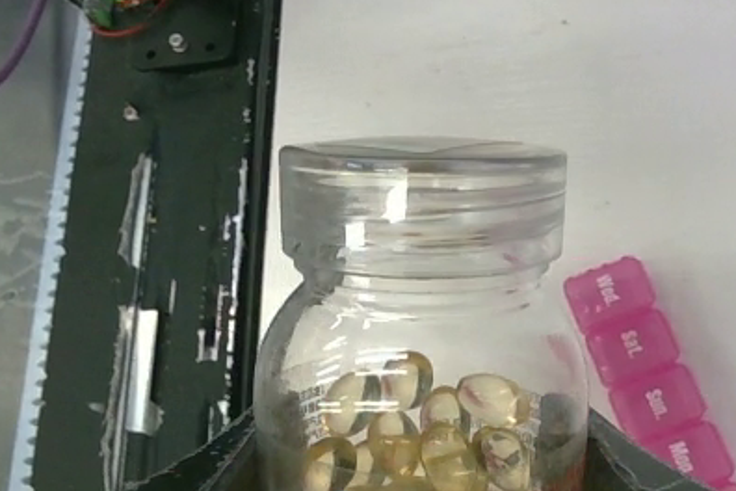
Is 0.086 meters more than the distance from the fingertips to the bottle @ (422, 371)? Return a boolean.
True

